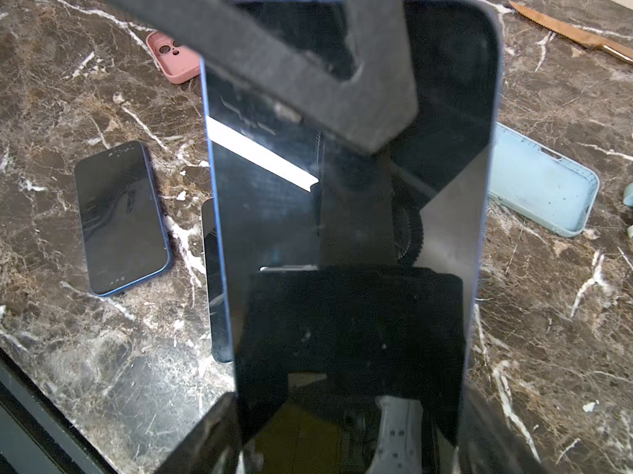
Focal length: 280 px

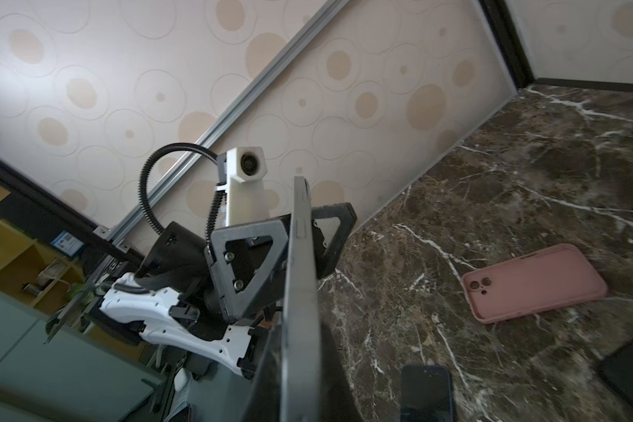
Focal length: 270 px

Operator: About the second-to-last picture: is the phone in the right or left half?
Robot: Left.
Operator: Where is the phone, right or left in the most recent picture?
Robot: Right.
